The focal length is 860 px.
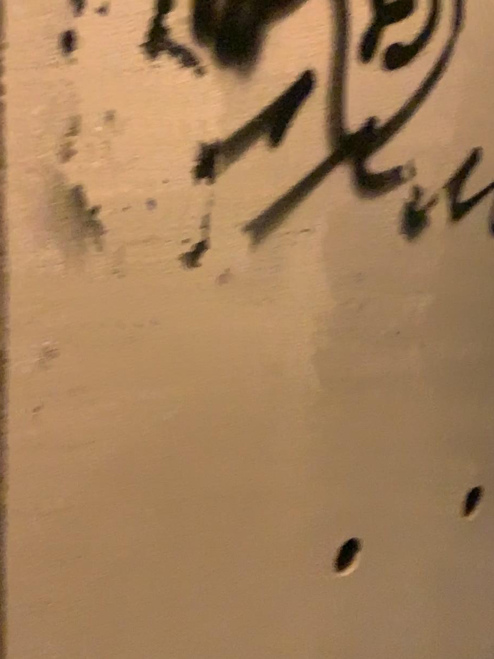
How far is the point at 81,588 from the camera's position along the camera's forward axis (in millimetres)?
1167

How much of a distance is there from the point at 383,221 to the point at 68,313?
572 millimetres

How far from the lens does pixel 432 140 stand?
1414 mm

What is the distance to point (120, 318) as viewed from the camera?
110cm

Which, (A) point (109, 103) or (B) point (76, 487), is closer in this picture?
(A) point (109, 103)

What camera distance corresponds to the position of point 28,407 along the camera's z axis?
1052 mm

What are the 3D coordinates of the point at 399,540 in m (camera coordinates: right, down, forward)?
(0.29, 0.40, 1.67)

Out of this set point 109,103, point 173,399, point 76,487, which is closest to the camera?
point 109,103

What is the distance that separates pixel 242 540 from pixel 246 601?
0.12 meters

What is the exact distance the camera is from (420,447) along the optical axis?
1634 millimetres

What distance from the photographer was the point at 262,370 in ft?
4.23

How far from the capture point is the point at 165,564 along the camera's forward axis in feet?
4.15

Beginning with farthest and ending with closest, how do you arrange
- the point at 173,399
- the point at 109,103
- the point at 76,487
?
1. the point at 173,399
2. the point at 76,487
3. the point at 109,103

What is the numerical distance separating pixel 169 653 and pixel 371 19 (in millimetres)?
991

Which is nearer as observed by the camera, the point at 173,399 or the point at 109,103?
the point at 109,103

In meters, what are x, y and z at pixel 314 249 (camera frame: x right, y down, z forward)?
(0.10, -0.12, 1.30)

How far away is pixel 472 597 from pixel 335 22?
131 centimetres

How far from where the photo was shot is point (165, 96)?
106 centimetres

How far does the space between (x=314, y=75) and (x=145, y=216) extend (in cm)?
34

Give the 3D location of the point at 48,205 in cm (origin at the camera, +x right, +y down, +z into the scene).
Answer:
(-23, -14, 100)

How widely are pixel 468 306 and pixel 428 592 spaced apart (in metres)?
0.61

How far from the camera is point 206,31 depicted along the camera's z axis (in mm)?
1065
